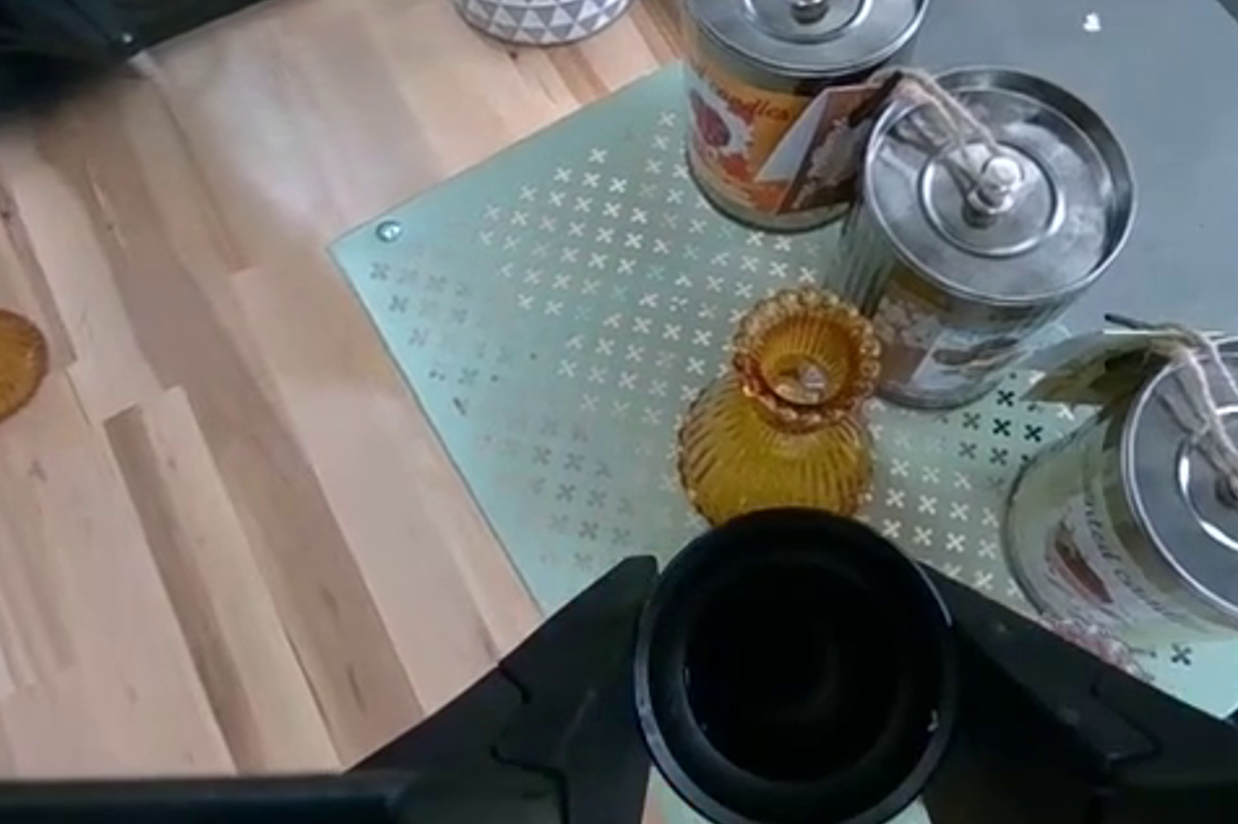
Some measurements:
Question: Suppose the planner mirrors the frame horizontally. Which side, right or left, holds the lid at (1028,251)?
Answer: left

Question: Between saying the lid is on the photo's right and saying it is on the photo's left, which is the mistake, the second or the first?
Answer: the second

